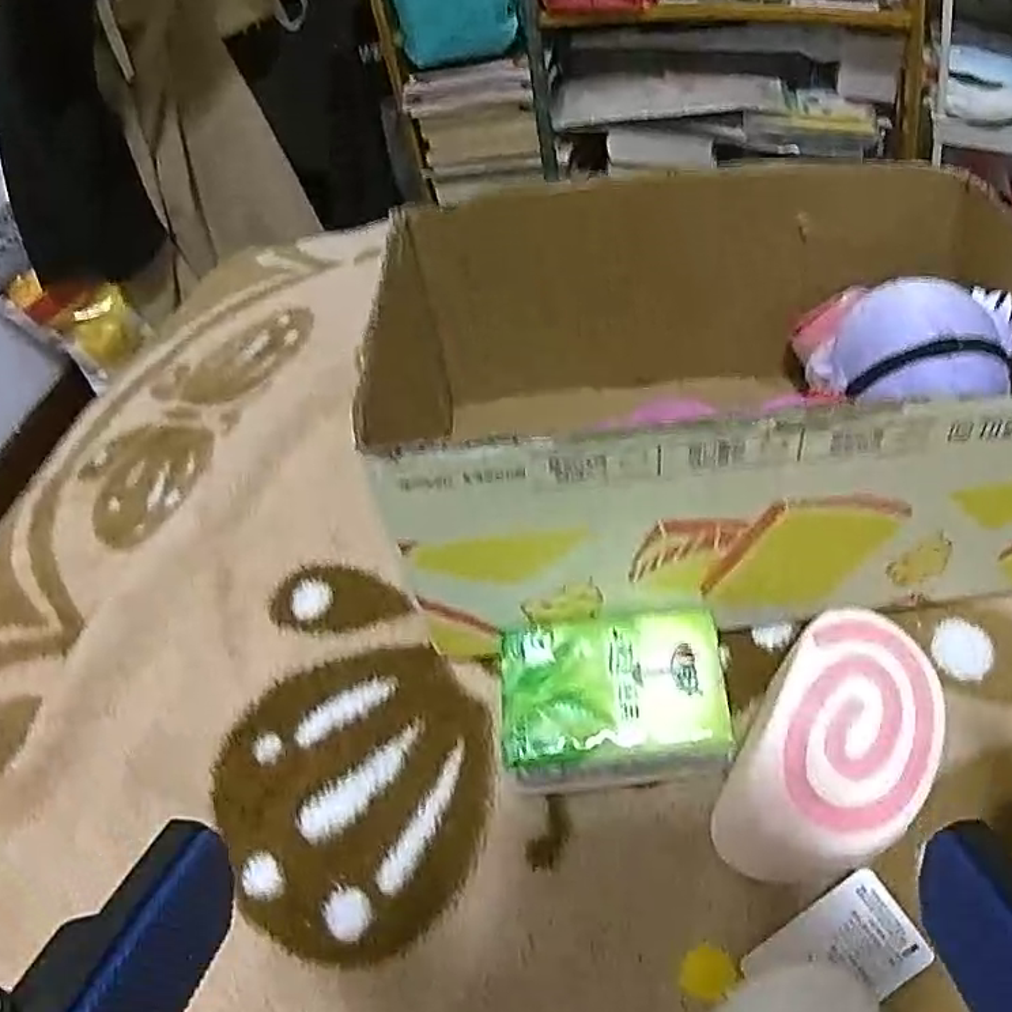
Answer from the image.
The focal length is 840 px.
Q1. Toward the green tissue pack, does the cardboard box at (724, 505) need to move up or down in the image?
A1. Down.

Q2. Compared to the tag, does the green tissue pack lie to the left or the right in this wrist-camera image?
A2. Left.

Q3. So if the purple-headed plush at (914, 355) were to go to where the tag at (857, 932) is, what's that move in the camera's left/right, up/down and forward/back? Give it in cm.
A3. Left: 3.3 centimetres, down: 19.1 centimetres, back: 3.9 centimetres.

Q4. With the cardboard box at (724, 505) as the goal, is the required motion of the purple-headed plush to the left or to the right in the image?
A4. Left.

